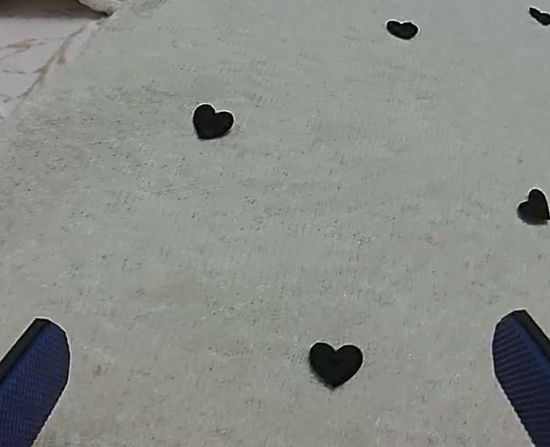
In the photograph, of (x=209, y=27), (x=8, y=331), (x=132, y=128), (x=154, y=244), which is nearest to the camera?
(x=8, y=331)

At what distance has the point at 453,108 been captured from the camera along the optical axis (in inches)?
10.50

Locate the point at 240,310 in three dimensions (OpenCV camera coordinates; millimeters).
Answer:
(-13, 34, 202)

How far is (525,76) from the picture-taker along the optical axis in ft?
0.950

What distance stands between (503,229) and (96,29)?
260 mm

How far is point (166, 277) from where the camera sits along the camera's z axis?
0.211 m

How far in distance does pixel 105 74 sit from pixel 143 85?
23 millimetres

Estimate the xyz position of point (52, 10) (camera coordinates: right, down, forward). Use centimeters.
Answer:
(-14.7, -13.6, 29.9)

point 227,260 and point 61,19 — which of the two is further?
point 61,19

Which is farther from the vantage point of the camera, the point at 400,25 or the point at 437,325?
the point at 400,25

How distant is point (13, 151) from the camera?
22.6cm

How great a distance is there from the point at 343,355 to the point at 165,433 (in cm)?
7.2

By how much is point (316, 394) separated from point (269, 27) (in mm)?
208

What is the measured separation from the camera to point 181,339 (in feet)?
0.648

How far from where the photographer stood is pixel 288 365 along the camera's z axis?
0.628ft

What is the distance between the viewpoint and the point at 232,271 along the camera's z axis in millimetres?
211

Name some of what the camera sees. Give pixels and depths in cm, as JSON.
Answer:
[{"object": "cream sweater", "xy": [278, 157], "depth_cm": 24.1}]

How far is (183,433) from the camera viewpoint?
7.03 inches
